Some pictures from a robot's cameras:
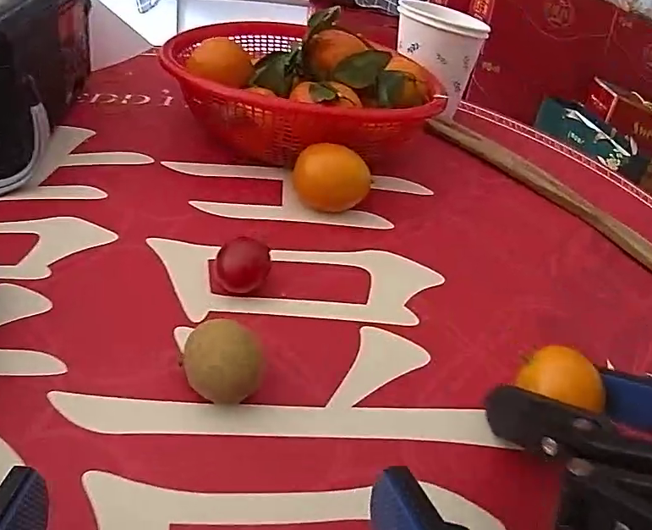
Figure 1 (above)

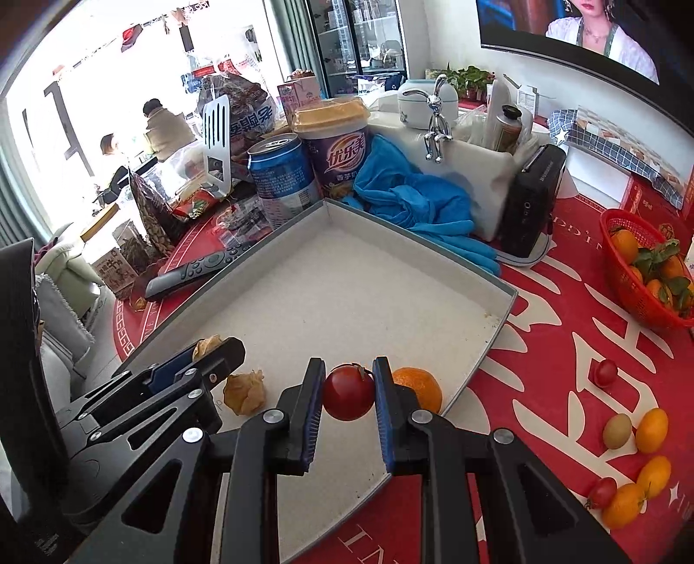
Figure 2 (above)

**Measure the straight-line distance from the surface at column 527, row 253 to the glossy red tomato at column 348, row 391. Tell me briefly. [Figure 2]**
My estimate is 21 centimeters.

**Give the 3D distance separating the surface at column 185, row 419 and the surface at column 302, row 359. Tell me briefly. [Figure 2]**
roughly 12 centimeters

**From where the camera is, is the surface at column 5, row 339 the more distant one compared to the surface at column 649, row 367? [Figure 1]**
no

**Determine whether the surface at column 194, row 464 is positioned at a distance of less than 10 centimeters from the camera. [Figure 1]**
no

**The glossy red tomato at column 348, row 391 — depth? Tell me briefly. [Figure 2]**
Approximately 11 centimeters.

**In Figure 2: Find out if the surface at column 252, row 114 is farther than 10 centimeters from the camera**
yes

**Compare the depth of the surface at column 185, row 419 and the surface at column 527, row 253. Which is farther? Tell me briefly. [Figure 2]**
The surface at column 527, row 253 is more distant.

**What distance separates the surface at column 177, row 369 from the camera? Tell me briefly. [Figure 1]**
17 centimeters.

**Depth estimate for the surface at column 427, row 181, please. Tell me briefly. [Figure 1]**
Estimated at 31 centimeters.

